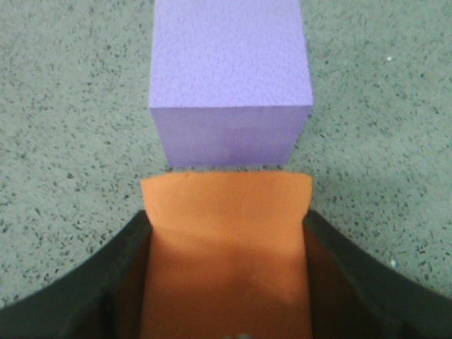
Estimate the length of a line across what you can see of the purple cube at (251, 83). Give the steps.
Actual span ≈ 5.9 cm
Opposite edges: (150, 83), (310, 83)
Apparent span = 310 - 150 = 160 px
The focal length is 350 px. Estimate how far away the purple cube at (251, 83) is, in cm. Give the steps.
Depth = focal length × actual span / apparent span = 350 × 5.9 / 160 = 12.9 cm
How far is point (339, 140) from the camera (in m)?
0.19
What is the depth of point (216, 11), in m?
0.14
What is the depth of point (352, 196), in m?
0.17
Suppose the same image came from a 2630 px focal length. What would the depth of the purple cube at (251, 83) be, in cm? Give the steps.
Depth = focal length × actual span / apparent span = 2630 × 5.9 / 160 = 97.0 cm
